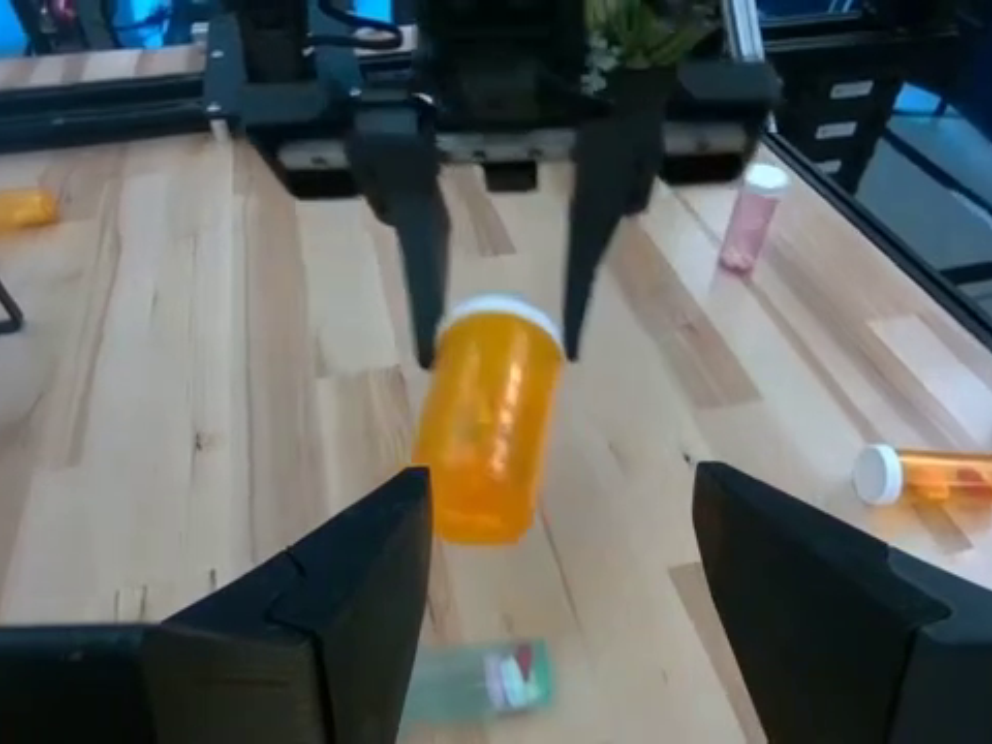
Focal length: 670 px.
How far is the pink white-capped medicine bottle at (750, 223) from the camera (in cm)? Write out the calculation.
Actual size ≈ 6.5 cm
Edge pixels: (735, 271), (771, 165)
Size in pixels = √((771 − 735)² + (271 − 165)²) = 112 px
Depth = focal length × actual size / size in pixels = 670 × 6.5 / 112 = 38.9 cm
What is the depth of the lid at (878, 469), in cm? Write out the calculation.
Actual size ≈ 2.6 cm
Edge pixels: (878, 445), (878, 505)
Size in pixels = 505 − 445 = 60 px
Depth = focal length × actual size / size in pixels = 670 × 2.6 / 60 = 29.0 cm
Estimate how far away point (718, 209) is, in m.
0.467
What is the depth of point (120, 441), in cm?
31.9
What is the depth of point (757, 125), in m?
0.222
